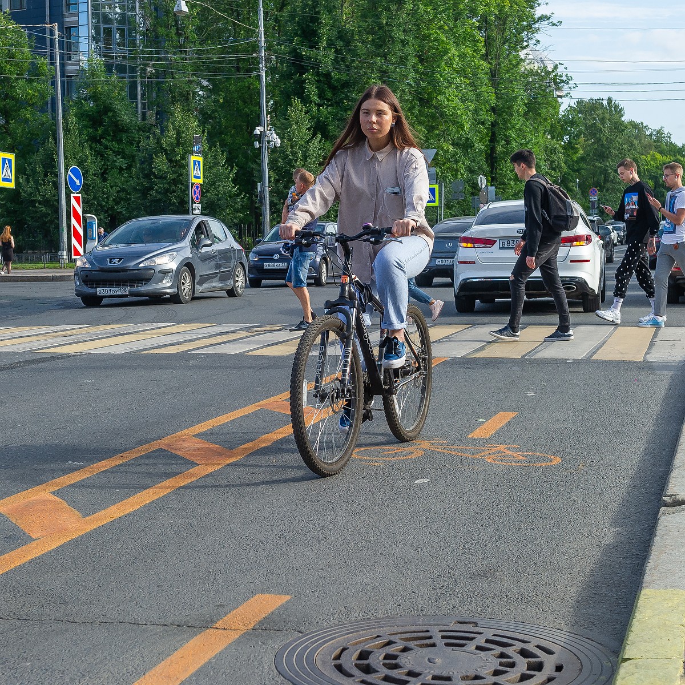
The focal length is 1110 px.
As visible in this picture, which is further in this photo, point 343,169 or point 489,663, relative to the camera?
point 343,169

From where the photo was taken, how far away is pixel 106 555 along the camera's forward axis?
167 inches

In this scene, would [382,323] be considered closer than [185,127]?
Yes

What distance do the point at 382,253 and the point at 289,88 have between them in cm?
4589

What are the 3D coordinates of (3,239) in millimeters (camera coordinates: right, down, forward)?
(-11913, -3623, 39000)

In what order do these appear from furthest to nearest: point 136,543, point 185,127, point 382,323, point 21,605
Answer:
1. point 185,127
2. point 382,323
3. point 136,543
4. point 21,605

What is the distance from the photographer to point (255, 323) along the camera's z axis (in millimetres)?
14930

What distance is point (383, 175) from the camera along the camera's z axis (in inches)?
238

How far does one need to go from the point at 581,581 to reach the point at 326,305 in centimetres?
228

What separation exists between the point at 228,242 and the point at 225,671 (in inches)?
729

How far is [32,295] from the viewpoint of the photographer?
76.2 feet

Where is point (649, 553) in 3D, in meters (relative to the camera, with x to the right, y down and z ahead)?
(1.11, 0.76, 3.99)

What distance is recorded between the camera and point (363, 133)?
6.12m

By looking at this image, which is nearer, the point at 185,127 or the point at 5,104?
the point at 185,127

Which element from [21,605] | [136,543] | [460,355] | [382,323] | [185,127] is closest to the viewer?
[21,605]

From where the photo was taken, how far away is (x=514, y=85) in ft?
206

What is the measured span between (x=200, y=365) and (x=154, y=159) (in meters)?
42.6

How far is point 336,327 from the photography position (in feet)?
18.1

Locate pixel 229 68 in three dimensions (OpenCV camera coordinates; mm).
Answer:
(-6391, -15471, 62562)

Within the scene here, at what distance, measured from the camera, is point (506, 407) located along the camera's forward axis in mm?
7652

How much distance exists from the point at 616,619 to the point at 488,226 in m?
12.2

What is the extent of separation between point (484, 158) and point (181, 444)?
58.0 metres

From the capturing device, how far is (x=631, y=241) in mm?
14156
